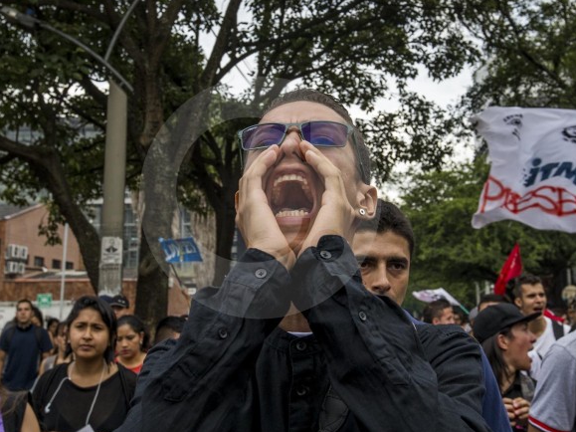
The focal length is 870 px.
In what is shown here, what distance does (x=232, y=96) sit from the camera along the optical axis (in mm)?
1676

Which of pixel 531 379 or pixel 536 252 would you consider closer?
pixel 531 379

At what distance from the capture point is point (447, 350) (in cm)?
174

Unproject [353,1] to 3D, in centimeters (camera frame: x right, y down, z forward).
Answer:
(98, -319, 1291)

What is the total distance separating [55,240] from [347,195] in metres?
16.7

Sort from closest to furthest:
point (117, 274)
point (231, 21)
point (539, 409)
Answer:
point (539, 409) → point (117, 274) → point (231, 21)

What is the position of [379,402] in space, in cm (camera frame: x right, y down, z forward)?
(15, 30, 143)

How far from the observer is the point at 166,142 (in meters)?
1.65

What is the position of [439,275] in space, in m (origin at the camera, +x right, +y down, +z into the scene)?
(6.58, 2.57, 38.17)

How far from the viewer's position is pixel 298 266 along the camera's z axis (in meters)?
1.51

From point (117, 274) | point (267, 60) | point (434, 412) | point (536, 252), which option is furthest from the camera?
point (536, 252)

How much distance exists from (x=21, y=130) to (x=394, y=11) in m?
6.89

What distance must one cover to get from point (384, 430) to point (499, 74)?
47.7 ft

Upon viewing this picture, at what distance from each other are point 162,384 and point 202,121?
19.7 inches

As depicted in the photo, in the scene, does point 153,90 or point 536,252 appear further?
point 536,252

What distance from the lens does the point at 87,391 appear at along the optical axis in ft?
16.5

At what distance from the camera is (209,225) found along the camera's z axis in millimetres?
1762

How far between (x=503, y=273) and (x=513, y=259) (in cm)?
25

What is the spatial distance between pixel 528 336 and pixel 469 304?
153 ft

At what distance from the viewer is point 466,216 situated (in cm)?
3472

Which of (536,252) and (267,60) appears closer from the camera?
(267,60)

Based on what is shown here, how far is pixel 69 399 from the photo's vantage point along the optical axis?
16.4 feet

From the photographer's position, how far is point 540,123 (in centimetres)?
866
